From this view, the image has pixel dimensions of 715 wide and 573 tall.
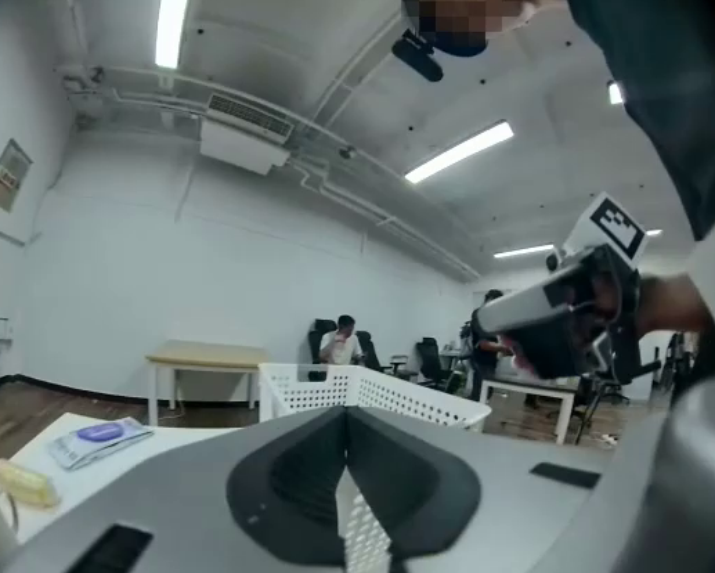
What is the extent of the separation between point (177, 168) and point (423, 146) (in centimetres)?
323.9

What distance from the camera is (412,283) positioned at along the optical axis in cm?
422.2

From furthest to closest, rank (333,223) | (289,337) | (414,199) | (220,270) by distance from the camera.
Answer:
(414,199)
(333,223)
(289,337)
(220,270)

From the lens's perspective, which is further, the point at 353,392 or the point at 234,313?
the point at 234,313

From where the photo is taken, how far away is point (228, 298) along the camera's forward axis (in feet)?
6.987

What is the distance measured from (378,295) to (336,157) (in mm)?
2229

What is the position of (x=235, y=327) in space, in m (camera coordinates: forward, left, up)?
(2.140, 1.399, -0.457)

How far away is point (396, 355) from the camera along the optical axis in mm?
3697

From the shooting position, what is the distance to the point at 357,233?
11.350ft

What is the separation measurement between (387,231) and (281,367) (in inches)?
149.94

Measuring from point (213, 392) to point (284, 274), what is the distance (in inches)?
65.22

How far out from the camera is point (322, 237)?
3.024 metres

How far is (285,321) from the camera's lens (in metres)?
2.526

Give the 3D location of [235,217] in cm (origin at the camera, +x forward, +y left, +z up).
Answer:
(227.0, 146.5, 86.7)

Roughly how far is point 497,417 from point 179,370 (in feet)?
13.131

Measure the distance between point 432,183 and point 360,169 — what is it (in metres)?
1.437

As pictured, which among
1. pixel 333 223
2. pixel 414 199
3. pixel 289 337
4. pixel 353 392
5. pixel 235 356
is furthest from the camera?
pixel 414 199

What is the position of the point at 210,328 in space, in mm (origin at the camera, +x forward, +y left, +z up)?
(1962, 1620, -447)

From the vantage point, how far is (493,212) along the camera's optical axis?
4.035 meters

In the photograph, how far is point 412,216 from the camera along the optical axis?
13.365 feet

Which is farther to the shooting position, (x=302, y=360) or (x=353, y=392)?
(x=302, y=360)

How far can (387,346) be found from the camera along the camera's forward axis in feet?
11.732

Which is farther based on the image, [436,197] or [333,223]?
[436,197]
